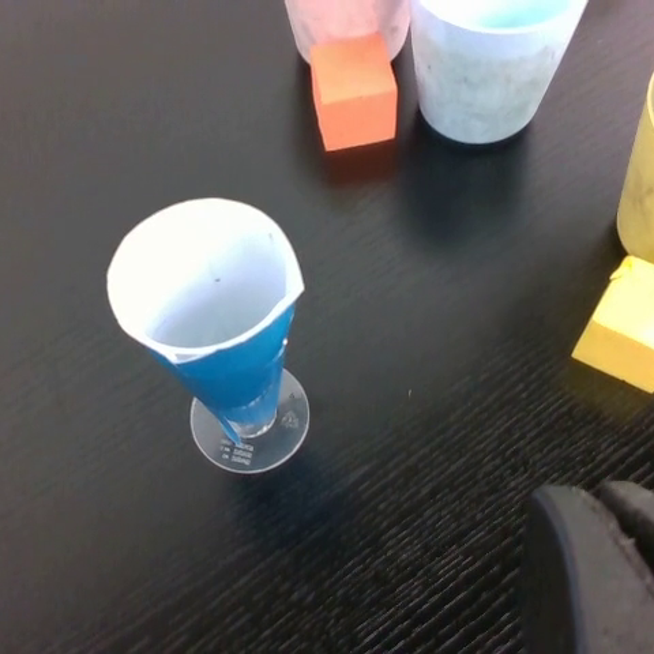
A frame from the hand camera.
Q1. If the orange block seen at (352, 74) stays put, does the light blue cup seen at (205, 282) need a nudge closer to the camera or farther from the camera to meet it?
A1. farther

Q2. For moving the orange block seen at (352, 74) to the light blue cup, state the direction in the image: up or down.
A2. down

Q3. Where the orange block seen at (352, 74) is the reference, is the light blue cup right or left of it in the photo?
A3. left

